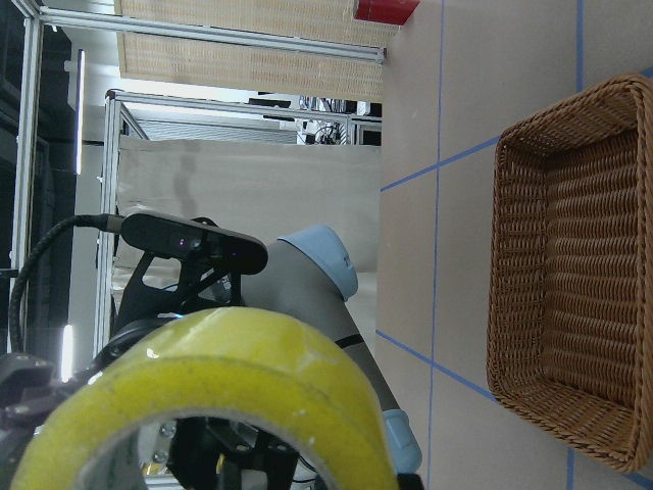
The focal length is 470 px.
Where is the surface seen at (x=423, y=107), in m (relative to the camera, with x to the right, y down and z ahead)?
(0.214, -0.298, 1.035)

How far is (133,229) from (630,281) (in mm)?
449

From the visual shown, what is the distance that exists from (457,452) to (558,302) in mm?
394

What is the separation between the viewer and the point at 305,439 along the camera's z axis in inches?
4.52

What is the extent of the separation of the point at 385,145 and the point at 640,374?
1018 mm

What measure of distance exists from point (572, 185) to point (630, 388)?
228 mm

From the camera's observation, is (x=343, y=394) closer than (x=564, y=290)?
Yes

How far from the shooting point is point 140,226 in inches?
10.97

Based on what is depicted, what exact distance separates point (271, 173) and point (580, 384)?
1444 millimetres

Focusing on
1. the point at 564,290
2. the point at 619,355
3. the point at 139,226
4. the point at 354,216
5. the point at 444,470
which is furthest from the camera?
the point at 354,216

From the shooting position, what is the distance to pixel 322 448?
11.4 cm

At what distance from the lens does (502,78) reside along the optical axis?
0.725 metres

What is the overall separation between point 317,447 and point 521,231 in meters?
0.543

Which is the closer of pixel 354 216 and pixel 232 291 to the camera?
pixel 232 291

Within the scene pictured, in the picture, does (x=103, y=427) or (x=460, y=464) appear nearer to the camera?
(x=103, y=427)

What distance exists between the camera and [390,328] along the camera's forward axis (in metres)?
1.198

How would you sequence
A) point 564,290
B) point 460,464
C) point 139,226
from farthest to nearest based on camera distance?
1. point 460,464
2. point 564,290
3. point 139,226

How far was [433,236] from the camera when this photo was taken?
96.6 cm

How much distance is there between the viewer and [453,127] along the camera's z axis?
0.888m

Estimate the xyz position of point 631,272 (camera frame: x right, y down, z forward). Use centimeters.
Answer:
(29.7, 2.8, 45.8)

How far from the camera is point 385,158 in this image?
4.308ft

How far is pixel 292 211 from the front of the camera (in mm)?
1800

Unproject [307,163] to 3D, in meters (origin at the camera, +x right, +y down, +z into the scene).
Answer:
(-0.074, -0.308, 1.827)
